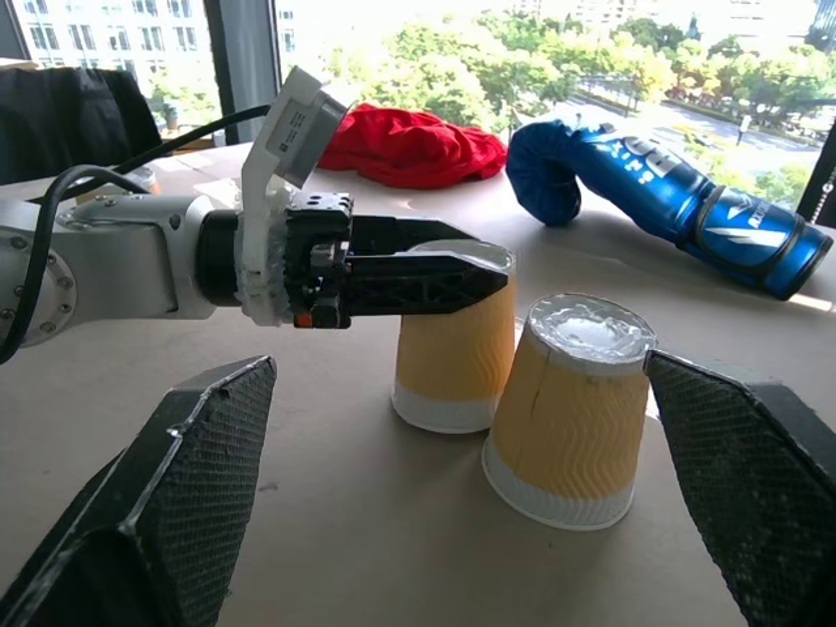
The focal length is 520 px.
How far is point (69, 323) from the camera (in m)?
0.22
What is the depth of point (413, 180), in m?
0.59
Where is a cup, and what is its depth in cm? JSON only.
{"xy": [562, 447], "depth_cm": 20.7}
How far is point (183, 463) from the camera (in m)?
0.07
